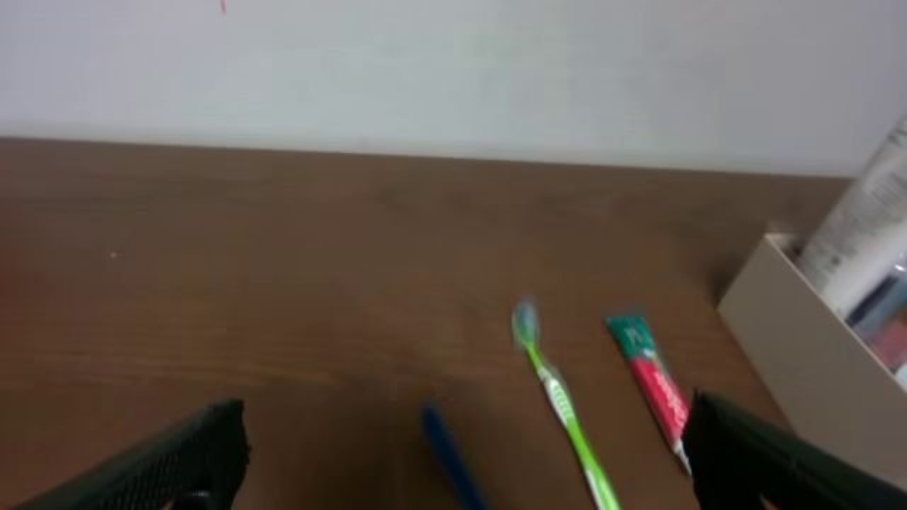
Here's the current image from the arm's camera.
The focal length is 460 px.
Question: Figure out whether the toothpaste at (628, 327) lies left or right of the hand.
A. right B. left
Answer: A

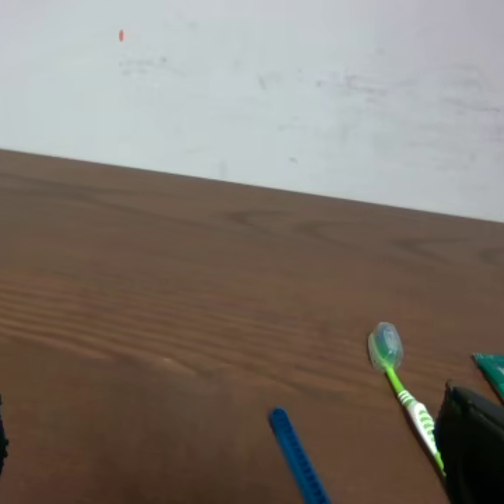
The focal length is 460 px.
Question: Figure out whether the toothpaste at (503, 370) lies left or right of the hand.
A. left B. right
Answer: B

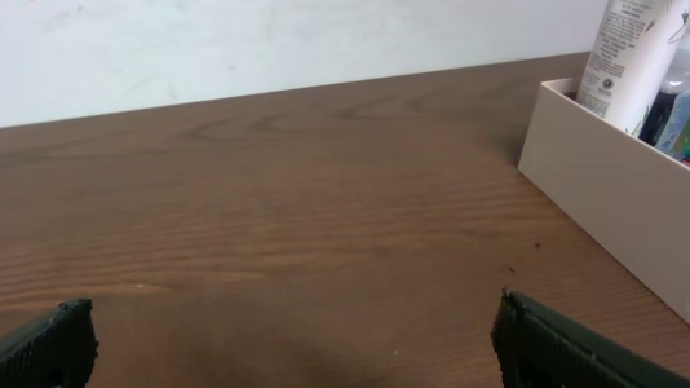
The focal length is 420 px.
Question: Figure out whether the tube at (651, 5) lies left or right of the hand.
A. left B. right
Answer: B

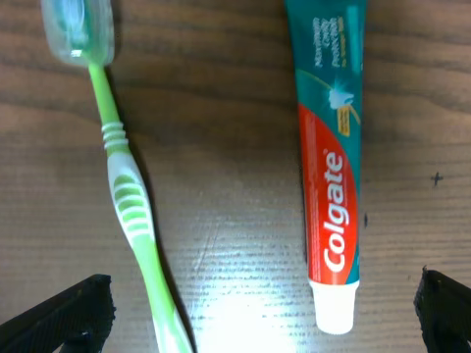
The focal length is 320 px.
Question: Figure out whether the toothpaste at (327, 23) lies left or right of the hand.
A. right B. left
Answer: A

